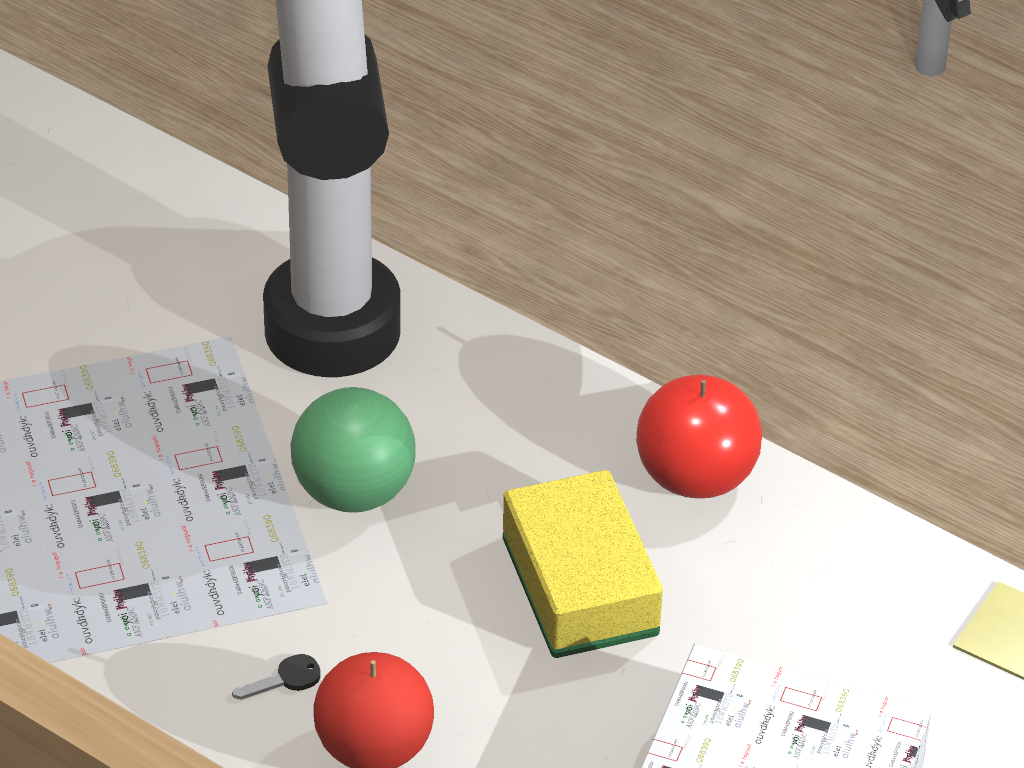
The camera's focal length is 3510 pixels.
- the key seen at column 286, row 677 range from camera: 1.8 m
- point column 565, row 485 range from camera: 1.9 m
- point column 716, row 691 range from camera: 1.7 m
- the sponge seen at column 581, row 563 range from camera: 1.8 m
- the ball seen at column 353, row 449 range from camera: 1.8 m
